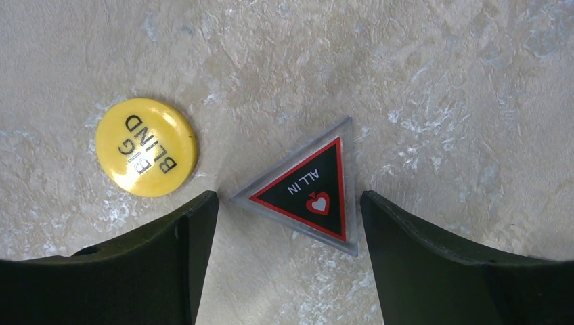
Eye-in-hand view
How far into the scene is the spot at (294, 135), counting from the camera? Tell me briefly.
147 mm, roughly.
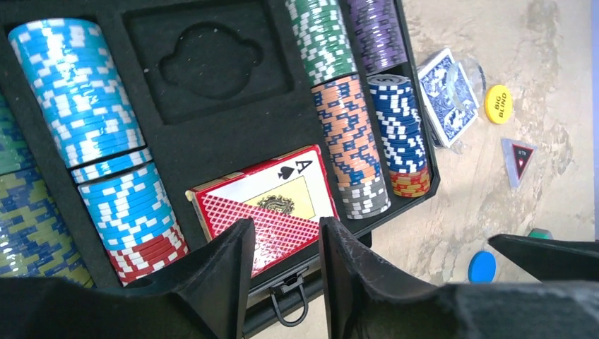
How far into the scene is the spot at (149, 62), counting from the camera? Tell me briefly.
184 mm, roughly.
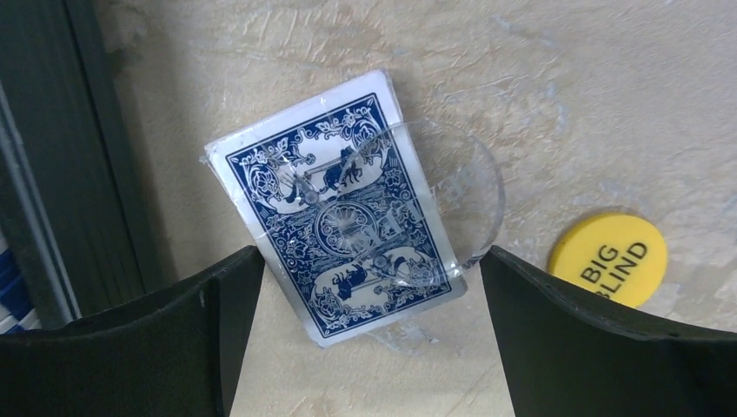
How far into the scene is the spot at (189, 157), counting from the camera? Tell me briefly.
144 mm, roughly.
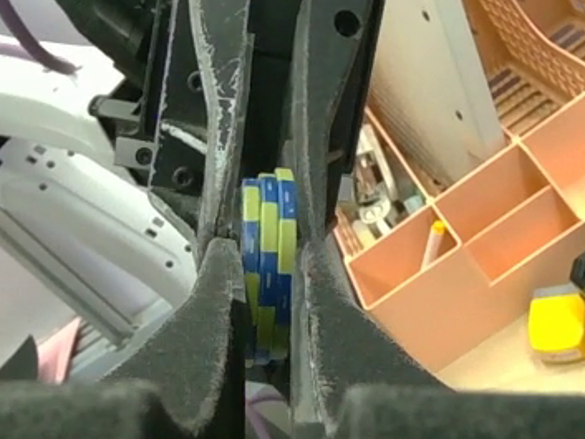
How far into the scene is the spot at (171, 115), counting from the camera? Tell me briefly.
221 mm, roughly.
